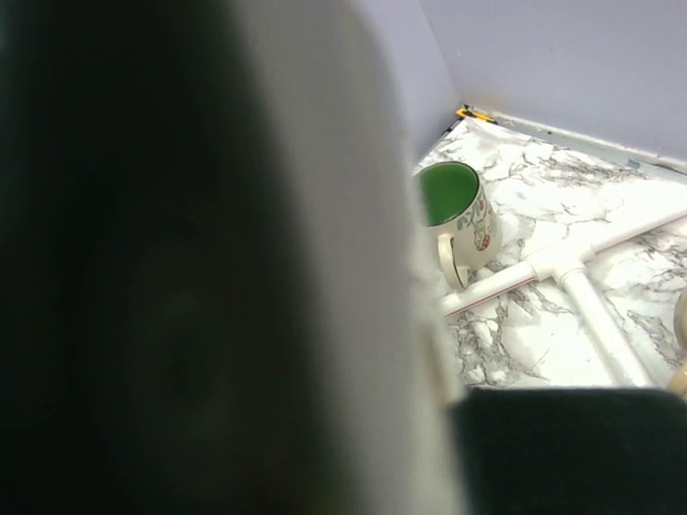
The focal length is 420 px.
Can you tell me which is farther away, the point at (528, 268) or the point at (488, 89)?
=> The point at (488, 89).
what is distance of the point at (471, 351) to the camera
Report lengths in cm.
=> About 49.4 centimeters.
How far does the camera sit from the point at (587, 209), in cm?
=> About 51.6 centimeters.
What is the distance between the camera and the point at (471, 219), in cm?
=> About 48.2 centimeters.
